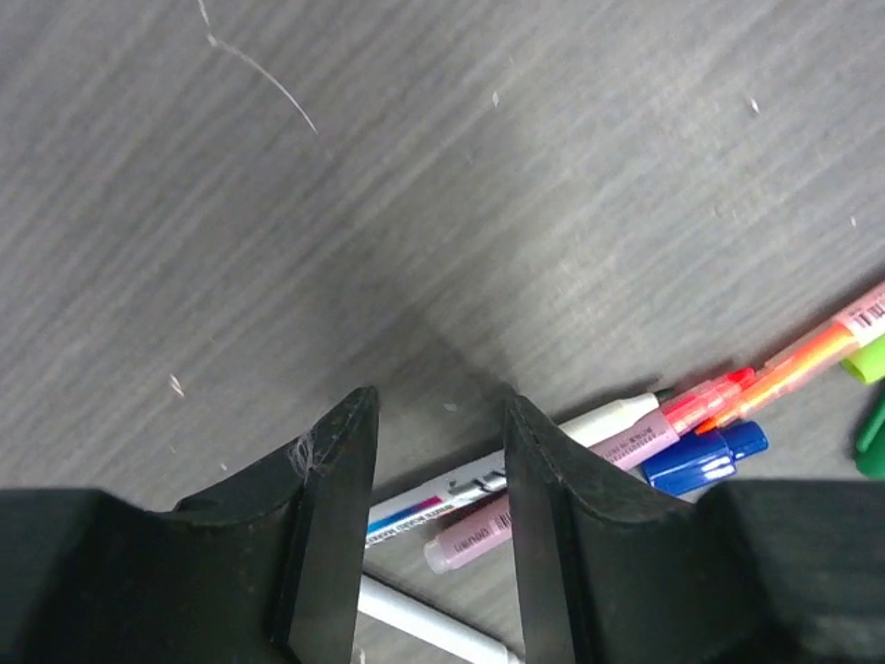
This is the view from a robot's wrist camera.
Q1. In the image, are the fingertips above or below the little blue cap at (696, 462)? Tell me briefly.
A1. The fingertips appear above the little blue cap at (696, 462) in the image.

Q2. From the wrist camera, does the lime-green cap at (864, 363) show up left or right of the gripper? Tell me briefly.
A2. Right, I think.

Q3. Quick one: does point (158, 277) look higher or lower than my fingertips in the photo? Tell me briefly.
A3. In the photo, point (158, 277) appears higher than the fingertips.

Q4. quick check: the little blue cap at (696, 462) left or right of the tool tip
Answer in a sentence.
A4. For the little blue cap at (696, 462), it's right.

